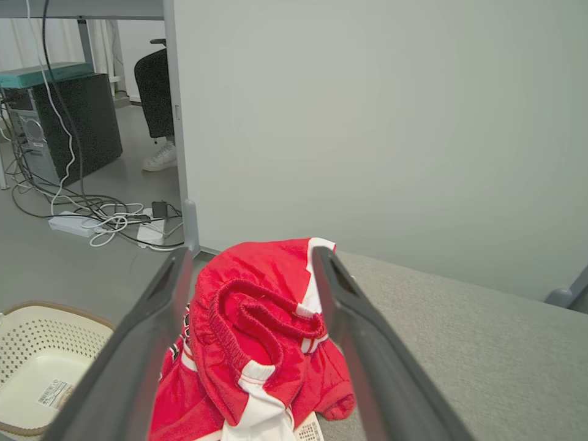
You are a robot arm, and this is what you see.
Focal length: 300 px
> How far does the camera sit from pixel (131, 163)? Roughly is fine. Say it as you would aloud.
One thousand six hundred thirty-nine millimetres
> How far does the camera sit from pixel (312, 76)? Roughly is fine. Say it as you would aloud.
Six hundred forty-one millimetres
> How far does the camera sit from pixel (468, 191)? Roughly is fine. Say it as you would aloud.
Six hundred seventy-one millimetres
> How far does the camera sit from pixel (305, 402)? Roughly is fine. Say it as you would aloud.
Two hundred fifty-seven millimetres
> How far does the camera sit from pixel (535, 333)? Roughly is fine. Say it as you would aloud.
Four hundred two millimetres
